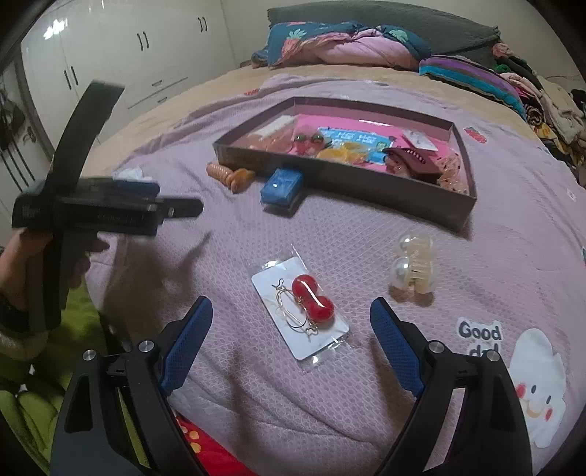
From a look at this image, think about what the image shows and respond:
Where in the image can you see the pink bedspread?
(513, 220)

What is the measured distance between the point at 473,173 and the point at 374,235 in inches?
5.30

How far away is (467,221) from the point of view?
0.582ft

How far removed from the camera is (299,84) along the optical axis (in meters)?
0.54

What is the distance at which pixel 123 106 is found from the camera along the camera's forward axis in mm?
1368

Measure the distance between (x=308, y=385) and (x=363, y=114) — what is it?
1.321ft

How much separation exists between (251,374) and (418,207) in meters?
0.19

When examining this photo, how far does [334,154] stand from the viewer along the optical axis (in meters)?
0.24

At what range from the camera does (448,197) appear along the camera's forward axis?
15.7 centimetres

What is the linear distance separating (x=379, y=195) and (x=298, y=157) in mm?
86

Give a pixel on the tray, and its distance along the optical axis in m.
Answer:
[348,179], 0.202 m

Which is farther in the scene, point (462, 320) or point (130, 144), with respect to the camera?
point (130, 144)

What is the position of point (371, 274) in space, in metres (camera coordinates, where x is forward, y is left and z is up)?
(0.161, -0.061, -0.026)

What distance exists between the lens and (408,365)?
68 mm

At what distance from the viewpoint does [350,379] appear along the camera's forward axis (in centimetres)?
11.6

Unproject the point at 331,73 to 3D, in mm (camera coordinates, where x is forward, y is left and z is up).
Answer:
(771, -177, 731)

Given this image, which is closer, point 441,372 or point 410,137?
point 441,372

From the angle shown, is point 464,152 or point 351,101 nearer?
point 464,152

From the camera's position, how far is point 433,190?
0.16m

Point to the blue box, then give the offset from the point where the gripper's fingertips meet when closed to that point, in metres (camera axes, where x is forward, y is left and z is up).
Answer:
[282,189], offset (0.079, 0.009, 0.085)

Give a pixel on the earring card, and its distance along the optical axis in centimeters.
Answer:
(300, 319), 14.4 centimeters

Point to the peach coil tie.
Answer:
(231, 176)
